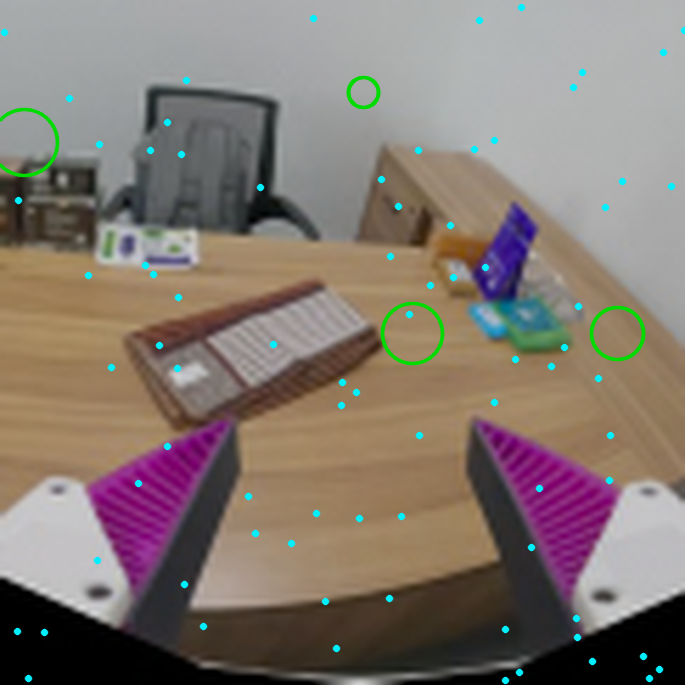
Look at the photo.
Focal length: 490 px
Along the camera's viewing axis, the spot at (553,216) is 1.5 m out.
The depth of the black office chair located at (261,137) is 1.4 m.
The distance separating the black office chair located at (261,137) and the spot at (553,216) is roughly 1.0 m.
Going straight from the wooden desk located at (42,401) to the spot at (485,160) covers 1.8 m.
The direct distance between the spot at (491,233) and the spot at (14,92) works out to 1.8 m.
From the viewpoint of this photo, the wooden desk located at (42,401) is 0.5 m away.
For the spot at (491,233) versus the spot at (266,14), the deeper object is the spot at (266,14).
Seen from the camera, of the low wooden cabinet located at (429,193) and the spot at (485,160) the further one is the spot at (485,160).
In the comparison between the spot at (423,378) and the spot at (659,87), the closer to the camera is the spot at (423,378).
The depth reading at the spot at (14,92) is 1.4 m.
